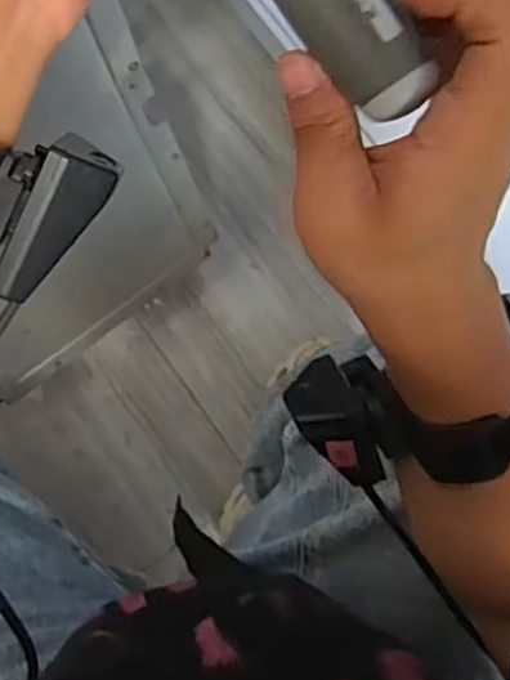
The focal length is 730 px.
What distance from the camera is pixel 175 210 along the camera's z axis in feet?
2.311

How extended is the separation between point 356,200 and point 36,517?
0.475m

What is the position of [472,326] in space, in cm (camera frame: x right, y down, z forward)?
(7.8, -0.7, 29.4)

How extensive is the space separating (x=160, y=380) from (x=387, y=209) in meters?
0.661

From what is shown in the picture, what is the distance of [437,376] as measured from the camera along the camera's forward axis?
295 millimetres

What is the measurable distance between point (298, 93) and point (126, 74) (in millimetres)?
362

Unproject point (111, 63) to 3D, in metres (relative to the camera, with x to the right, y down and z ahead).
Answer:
(-0.113, -0.219, 0.549)

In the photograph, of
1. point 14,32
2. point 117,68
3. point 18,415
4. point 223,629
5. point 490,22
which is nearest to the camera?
point 490,22

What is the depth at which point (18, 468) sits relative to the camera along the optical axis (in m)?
0.877

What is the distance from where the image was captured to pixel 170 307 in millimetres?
868

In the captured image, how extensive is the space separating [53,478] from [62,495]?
2.2cm

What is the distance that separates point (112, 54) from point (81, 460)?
0.498 meters

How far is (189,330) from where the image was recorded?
2.869ft

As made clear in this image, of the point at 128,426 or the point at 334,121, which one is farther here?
the point at 128,426

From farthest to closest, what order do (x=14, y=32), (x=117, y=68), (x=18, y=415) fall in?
(x=18, y=415) → (x=117, y=68) → (x=14, y=32)

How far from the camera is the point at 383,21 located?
223mm

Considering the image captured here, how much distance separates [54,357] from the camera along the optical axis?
0.770m

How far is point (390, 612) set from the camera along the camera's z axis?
19.38 inches

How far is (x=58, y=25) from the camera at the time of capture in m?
0.248

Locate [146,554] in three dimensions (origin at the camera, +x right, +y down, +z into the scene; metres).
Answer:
(-0.130, 0.241, 0.875)

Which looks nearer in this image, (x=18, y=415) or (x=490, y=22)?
(x=490, y=22)

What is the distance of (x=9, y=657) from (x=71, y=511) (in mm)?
364
